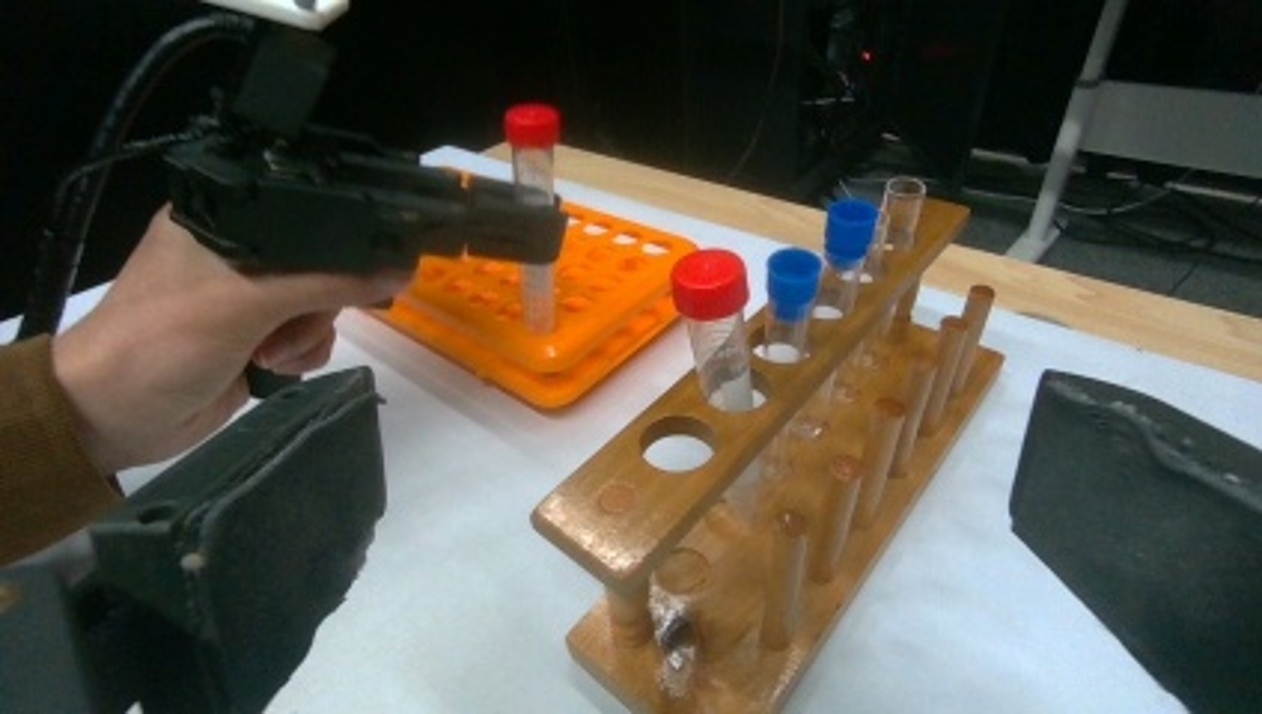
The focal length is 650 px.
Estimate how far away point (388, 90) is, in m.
1.282
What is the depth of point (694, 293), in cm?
17.3
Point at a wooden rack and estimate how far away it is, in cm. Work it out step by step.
Position in the image: (733, 584)
Edge pixels: (588, 669), (986, 314)
Apparent size = √((986 − 588)² + (669 − 314)²) = 533 px
True size ≈ 20.6 cm
Distance from the camera = focal length × true size ÷ apparent size = 650 × 20.6 ÷ 533 = 25.1 cm
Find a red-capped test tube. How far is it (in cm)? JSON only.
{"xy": [706, 275], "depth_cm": 17.5}
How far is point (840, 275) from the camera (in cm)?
22.3
